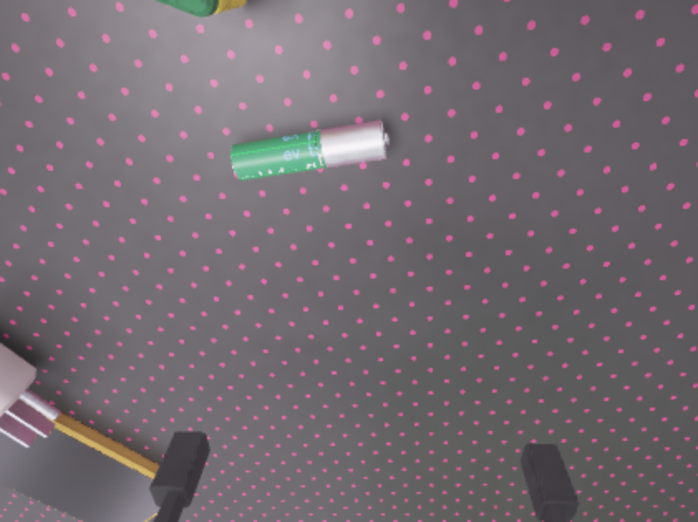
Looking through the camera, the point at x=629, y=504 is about 8.8 in away.
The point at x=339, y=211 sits 6.2 in from the camera.
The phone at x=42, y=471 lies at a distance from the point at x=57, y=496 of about 0.8 in.
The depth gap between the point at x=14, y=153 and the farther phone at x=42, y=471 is 2.9 in.
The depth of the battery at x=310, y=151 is 5.4 in.
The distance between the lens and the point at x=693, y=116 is 5.3 in.
